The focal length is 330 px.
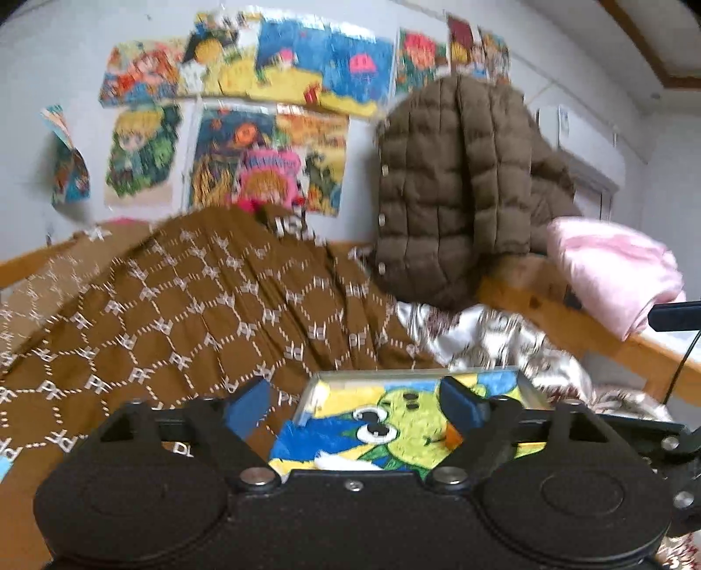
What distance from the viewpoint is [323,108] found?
102.0 cm

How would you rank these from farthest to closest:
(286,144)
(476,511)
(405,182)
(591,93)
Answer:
(591,93)
(286,144)
(405,182)
(476,511)

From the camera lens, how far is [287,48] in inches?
35.41

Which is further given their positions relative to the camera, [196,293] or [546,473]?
[196,293]

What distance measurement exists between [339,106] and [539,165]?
0.71 metres

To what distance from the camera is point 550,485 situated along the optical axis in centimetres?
5.0

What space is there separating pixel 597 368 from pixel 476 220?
411mm

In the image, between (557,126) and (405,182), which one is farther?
(557,126)

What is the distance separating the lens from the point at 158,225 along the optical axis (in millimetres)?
715

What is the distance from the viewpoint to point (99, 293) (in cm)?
45.5

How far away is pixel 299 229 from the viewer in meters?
0.79

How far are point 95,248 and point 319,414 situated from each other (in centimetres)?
76.8

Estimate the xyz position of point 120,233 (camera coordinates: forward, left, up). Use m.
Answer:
(0.768, 0.686, 0.205)

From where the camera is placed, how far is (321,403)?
50.7cm

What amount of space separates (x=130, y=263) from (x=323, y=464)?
1.810 ft

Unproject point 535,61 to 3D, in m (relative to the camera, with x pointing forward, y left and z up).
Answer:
(1.220, -0.991, 1.321)

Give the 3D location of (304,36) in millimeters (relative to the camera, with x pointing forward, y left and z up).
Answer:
(899, 184, 980)

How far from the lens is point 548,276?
601 millimetres

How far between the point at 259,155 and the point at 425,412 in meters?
0.95

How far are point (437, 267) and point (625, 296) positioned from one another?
18.01 inches

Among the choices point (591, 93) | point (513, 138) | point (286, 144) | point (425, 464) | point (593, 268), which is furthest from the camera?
point (591, 93)

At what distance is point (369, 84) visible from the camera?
3.407 feet
